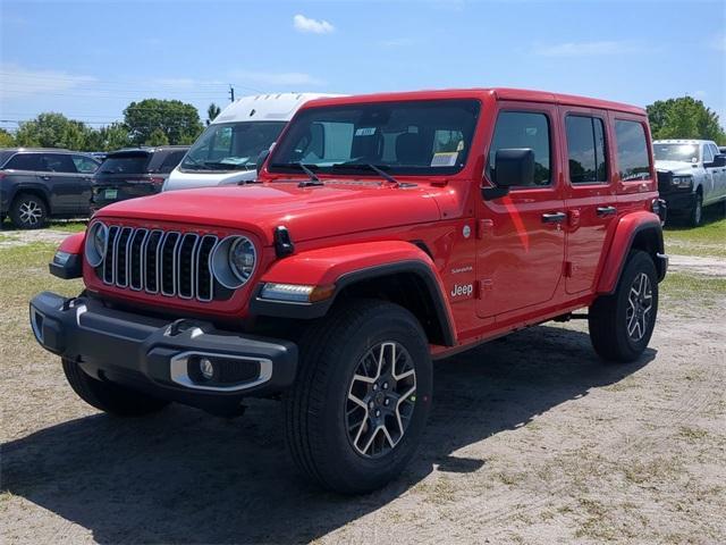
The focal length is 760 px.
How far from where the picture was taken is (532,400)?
5266 millimetres

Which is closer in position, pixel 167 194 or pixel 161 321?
pixel 161 321

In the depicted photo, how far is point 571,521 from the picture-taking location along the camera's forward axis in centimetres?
348

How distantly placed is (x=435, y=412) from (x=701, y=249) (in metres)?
10.0

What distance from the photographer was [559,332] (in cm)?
736

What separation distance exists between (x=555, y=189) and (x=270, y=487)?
2726 mm

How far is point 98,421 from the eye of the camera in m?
4.77

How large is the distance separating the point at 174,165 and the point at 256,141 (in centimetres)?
445

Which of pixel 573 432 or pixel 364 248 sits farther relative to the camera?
pixel 573 432

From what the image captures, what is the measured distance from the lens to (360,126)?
4.97m

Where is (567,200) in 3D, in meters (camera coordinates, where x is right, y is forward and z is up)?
(1.41, 5.25, 0.49)

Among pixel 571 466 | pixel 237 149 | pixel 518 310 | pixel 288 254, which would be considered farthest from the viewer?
pixel 237 149

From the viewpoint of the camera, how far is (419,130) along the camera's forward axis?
15.4ft

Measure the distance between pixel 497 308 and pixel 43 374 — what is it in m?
3.40

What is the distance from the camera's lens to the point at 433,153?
4586 mm

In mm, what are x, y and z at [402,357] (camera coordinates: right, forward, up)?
(197, 3836, -424)

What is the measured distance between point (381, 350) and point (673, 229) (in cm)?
1434

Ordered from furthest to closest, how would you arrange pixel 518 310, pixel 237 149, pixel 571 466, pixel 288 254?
pixel 237 149 → pixel 518 310 → pixel 571 466 → pixel 288 254

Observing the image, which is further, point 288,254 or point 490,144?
point 490,144

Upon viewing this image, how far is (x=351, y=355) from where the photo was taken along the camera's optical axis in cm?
347

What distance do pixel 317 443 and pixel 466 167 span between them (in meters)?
1.88

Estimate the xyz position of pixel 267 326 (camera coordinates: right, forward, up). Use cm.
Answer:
(-45, 357, -25)

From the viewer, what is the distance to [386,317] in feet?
12.0
